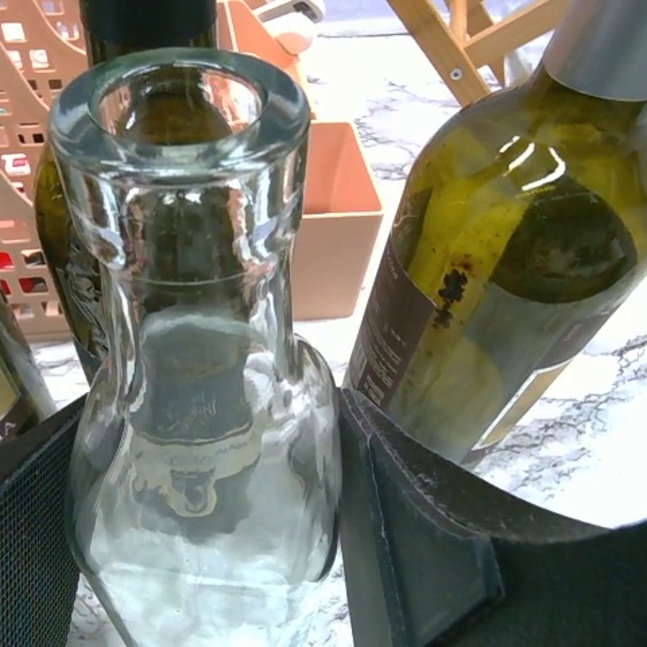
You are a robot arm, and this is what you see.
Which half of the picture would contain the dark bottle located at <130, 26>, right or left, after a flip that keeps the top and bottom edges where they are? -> Right.
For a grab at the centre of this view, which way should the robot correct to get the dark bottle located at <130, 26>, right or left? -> Left.
